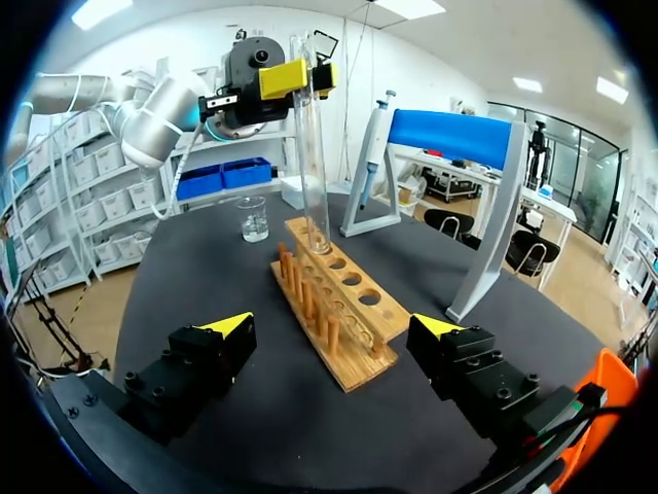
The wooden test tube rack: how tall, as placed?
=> Its top is 9 cm up.
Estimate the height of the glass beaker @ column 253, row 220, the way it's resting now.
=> Its top is 8 cm up.
